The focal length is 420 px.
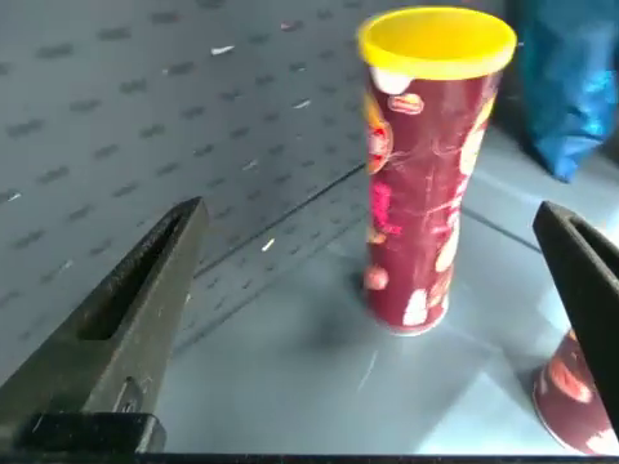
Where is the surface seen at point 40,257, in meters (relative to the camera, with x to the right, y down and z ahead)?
(-0.130, 0.012, 0.214)

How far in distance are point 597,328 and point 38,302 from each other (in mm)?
244

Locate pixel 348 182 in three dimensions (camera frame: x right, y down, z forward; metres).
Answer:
(0.035, -0.043, 0.365)

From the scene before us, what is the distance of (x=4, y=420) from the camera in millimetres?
66

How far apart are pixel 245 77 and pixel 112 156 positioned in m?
0.085

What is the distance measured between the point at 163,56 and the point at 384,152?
4.58 inches

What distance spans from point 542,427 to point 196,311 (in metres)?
0.243

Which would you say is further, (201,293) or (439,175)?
(201,293)

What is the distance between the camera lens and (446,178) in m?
0.207

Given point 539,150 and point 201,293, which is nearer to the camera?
point 201,293

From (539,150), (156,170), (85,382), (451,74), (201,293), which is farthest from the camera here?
(539,150)

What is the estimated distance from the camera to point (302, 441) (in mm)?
261

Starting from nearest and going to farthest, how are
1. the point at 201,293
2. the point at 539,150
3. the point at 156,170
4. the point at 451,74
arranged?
1. the point at 451,74
2. the point at 156,170
3. the point at 201,293
4. the point at 539,150

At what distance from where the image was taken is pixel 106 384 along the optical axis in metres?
0.073

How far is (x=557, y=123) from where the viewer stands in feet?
1.287

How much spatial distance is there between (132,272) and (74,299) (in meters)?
0.169

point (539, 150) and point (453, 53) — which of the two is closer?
point (453, 53)

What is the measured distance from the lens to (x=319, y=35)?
27.0cm

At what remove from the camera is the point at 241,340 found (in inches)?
12.44

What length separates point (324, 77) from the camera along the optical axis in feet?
0.948

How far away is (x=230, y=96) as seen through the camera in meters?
0.244

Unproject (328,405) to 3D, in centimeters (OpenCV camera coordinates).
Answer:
(1.3, 11.4, 27.5)

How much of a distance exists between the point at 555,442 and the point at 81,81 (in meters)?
0.322
